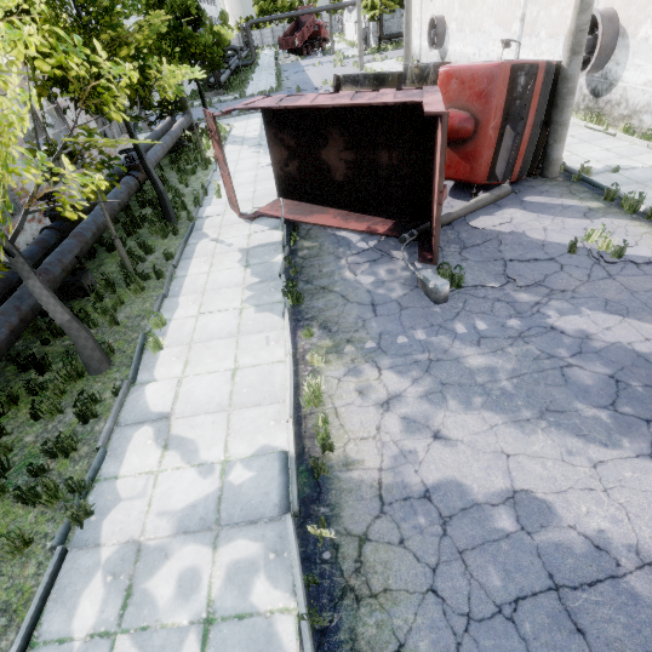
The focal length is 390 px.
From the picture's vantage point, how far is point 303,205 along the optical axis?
1288 cm

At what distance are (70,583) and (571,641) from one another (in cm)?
548

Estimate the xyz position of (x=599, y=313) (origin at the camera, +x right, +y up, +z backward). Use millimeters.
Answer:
(4905, 207, -7211)

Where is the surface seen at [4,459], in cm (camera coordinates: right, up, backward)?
(-529, -221, -605)

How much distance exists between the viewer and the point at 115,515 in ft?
16.6

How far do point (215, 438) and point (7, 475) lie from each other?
3.33m

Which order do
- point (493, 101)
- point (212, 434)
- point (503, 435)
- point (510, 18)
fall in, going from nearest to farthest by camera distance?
1. point (503, 435)
2. point (212, 434)
3. point (493, 101)
4. point (510, 18)

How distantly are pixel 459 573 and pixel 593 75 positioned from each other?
19.4 metres

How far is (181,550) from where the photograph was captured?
461 centimetres

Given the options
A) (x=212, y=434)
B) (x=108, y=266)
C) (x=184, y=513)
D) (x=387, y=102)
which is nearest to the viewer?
(x=184, y=513)

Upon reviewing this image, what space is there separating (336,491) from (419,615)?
162cm

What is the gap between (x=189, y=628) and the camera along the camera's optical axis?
12.9ft

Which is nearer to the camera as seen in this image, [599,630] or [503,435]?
[599,630]

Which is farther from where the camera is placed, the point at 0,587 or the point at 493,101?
the point at 493,101

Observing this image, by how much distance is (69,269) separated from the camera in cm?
936

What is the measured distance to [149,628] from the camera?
3.98 m

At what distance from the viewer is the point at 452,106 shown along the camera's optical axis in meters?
11.0

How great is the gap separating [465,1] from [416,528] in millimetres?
31690

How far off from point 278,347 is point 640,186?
36.0 ft

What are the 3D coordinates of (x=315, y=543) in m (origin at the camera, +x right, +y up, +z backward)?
(-0.13, -2.62, -4.52)

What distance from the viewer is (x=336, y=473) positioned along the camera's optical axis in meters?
5.23

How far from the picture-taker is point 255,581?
168 inches

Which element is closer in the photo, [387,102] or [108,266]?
[387,102]
